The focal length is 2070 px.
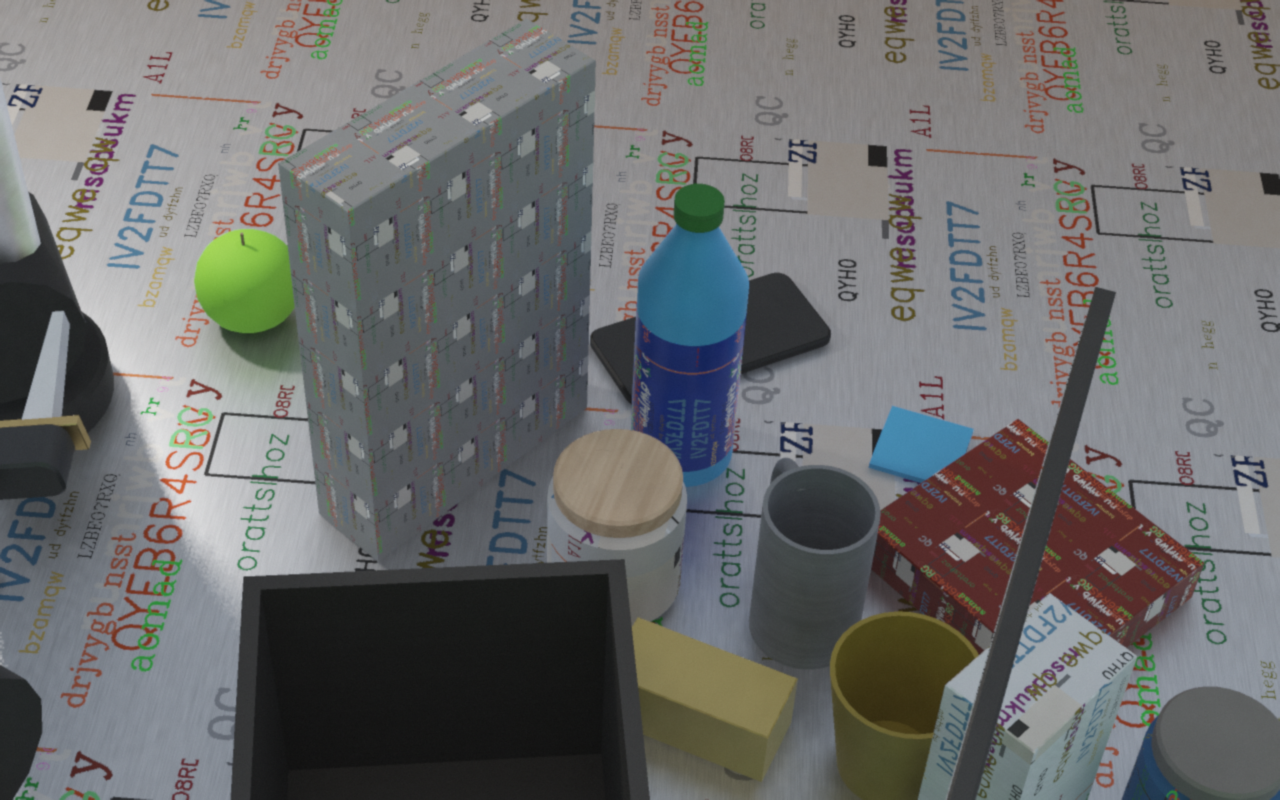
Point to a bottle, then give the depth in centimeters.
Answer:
(691, 338), 126.4 centimeters

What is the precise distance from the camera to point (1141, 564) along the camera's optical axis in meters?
1.283

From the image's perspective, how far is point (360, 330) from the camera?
1.163 m

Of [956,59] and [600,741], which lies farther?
[956,59]

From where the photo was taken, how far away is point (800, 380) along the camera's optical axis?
143.5 cm

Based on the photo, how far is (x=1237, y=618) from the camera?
1.303 m

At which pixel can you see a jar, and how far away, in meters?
(621, 513), 1.210 meters

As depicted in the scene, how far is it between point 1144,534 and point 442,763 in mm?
460

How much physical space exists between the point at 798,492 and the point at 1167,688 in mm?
258

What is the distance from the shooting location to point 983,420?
1.414 m

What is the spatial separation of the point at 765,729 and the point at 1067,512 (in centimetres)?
26.7

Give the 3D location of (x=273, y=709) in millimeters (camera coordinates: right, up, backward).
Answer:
(-198, -168, -1121)

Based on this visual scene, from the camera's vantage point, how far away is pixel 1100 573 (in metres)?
1.277

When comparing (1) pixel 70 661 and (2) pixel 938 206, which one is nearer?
(1) pixel 70 661

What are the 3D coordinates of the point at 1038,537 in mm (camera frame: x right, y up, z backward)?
(132, -46, -688)

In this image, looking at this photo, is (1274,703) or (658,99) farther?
(658,99)

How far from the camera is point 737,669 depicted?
1205mm

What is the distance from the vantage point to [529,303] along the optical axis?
4.207 feet

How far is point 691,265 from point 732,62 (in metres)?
0.485
